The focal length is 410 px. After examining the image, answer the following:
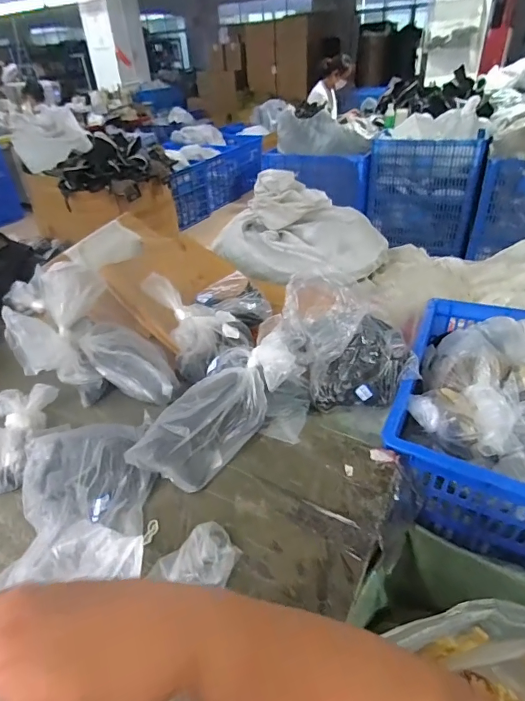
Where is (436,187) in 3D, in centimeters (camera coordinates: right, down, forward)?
(94.7, -88.6, 225.2)

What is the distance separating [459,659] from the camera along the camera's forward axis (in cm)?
57.8

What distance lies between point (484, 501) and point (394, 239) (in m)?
2.17

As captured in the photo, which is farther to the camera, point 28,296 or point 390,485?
point 28,296

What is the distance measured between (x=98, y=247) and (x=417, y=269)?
888mm

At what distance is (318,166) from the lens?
245.5cm

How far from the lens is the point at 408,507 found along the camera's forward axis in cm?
61.5

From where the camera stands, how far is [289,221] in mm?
1207

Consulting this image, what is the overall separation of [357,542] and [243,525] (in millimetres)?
152

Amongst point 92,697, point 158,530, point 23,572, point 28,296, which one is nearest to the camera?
point 92,697

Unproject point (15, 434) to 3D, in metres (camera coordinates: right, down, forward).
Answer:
(-0.398, 0.135, 0.666)

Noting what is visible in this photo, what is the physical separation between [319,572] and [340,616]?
5.0 centimetres

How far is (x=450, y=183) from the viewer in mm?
2211

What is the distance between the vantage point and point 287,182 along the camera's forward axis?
123.8 centimetres

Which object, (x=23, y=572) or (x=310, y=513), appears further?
(x=310, y=513)

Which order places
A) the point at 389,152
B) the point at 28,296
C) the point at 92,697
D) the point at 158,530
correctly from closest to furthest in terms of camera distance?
the point at 92,697 < the point at 158,530 < the point at 28,296 < the point at 389,152

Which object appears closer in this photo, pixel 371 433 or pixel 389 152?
pixel 371 433

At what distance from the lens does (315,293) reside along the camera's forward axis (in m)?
0.71

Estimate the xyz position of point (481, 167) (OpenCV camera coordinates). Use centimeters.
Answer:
(111.7, -93.4, 211.3)

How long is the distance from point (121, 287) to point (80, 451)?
34.6 centimetres

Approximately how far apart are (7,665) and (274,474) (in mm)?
475

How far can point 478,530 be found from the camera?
665 millimetres

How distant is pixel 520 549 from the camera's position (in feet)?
2.10
